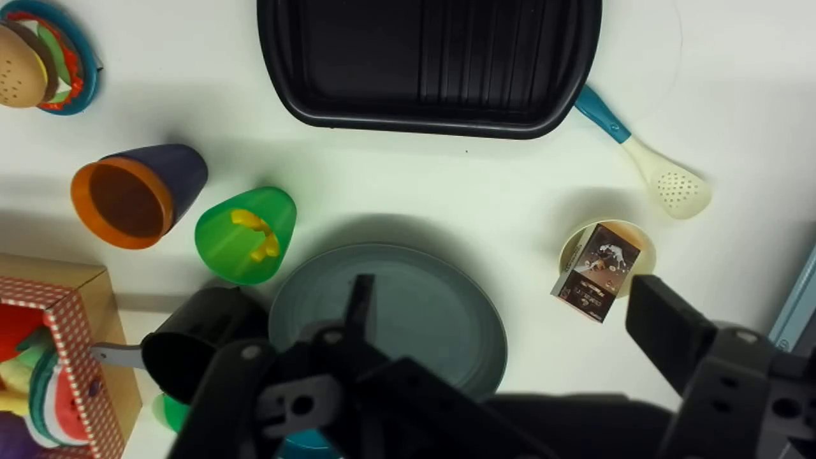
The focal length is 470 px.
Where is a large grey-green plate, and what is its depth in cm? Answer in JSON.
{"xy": [433, 299], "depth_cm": 48.8}
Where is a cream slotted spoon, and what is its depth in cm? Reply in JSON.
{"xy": [679, 191], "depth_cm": 40.7}
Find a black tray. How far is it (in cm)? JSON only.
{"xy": [440, 127], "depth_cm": 38.8}
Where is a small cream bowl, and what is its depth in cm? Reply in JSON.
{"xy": [645, 261], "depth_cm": 41.7}
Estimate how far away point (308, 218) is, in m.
0.470
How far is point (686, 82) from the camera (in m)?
0.370
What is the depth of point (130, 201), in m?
0.426
